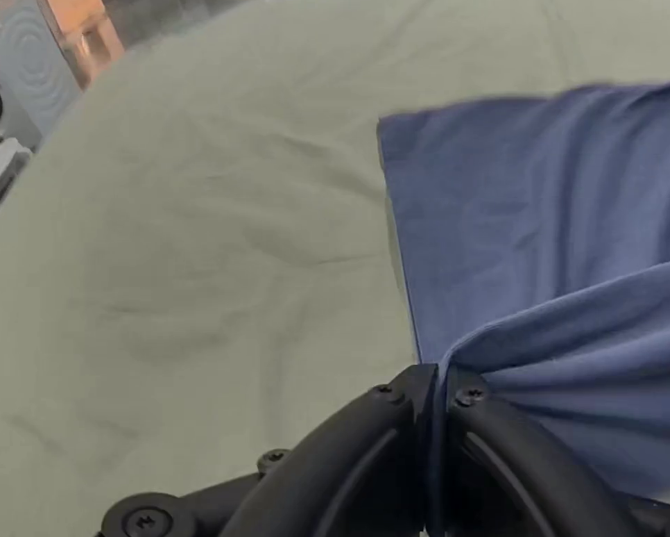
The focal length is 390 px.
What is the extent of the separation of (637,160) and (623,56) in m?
0.21

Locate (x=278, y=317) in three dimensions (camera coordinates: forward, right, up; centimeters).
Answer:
(26.7, -3.8, -3.3)

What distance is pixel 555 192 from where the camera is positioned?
0.23 metres

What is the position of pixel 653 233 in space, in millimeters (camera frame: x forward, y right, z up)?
(180, 187, 14)

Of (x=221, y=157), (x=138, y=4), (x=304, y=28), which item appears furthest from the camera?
(x=138, y=4)

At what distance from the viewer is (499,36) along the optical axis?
408mm

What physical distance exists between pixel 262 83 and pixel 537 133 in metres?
0.36

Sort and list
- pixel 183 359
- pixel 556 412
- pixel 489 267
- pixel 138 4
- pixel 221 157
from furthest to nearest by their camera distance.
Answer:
pixel 138 4
pixel 221 157
pixel 183 359
pixel 489 267
pixel 556 412

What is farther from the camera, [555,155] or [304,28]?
[304,28]

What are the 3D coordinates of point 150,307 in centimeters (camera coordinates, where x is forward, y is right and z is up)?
(31.0, -15.3, -3.6)

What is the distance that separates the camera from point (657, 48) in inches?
12.49

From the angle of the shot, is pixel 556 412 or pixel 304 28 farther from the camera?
pixel 304 28

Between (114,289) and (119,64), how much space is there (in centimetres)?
78.0

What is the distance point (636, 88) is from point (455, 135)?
201 mm

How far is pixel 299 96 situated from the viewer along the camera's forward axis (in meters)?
0.43

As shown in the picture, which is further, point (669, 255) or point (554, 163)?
point (554, 163)

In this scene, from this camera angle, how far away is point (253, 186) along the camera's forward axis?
35.6 cm

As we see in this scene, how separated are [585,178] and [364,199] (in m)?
0.17

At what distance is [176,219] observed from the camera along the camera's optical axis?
365 millimetres

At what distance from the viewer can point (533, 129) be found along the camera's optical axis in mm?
284

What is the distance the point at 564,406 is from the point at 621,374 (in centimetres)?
3.0

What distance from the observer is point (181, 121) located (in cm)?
48.7

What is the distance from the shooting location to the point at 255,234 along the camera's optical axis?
318 millimetres
